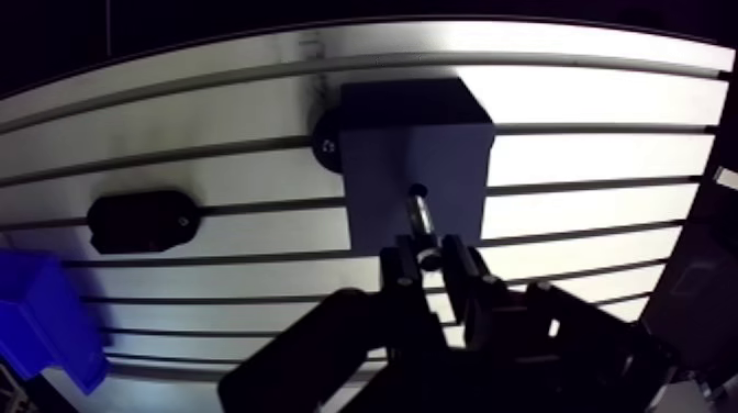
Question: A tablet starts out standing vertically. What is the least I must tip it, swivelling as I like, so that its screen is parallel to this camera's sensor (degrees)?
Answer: 54 degrees

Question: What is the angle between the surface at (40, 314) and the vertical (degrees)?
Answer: 5 degrees

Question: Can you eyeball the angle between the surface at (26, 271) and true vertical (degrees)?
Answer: 4 degrees

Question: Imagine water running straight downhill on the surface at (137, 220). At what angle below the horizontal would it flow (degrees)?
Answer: 30 degrees

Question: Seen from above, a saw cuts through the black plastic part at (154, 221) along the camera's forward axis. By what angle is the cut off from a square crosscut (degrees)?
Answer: 2 degrees

